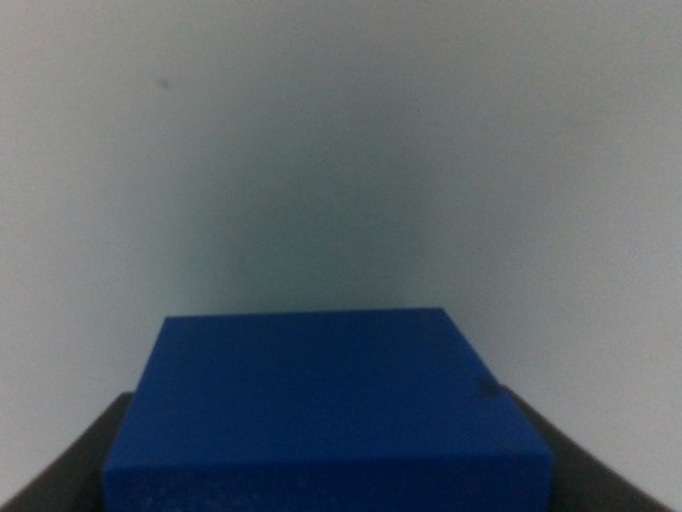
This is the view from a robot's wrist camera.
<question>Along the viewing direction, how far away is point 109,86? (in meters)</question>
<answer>0.123 m</answer>
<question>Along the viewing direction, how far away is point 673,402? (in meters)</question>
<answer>0.156 m</answer>
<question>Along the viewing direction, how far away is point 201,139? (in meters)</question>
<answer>0.128 m</answer>
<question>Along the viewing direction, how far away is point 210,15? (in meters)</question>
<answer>0.122 m</answer>
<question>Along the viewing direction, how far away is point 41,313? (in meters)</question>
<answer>0.133 m</answer>
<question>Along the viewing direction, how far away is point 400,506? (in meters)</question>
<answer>0.090 m</answer>
